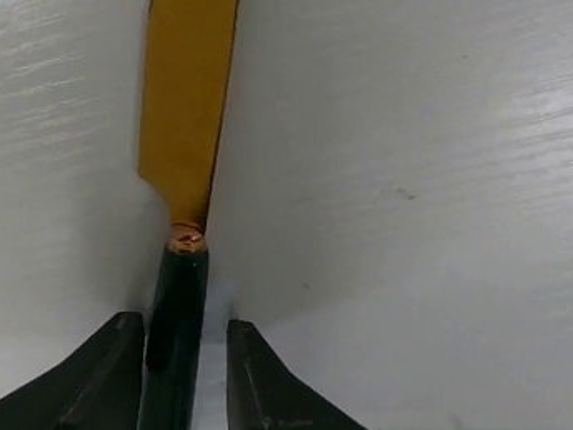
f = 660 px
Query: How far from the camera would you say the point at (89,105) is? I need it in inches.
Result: The camera is 4.8 inches from the point at (89,105).
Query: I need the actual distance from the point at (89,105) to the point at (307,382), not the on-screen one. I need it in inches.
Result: They're about 3.3 inches apart.
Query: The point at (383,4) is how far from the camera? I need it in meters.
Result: Close to 0.120 meters.
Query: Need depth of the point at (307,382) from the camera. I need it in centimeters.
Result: Roughly 16.2 centimeters from the viewpoint.
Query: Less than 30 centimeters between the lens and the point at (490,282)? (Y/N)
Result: Y
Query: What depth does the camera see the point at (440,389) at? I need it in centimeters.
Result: About 16.7 centimeters from the camera.
